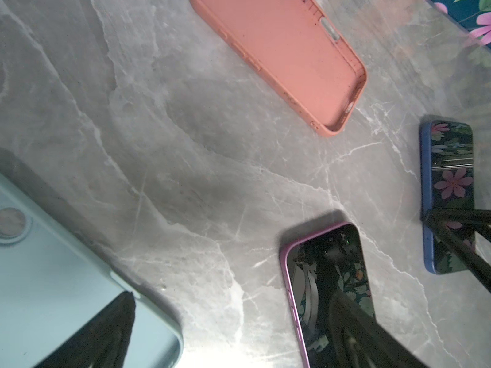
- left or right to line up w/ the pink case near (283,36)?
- Right.
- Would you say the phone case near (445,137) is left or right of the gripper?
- Right.
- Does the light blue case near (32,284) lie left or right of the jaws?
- Left.
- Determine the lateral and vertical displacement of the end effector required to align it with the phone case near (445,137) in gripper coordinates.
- 21.6 cm to the right, then 3.7 cm up.
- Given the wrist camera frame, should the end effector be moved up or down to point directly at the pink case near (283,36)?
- Up.
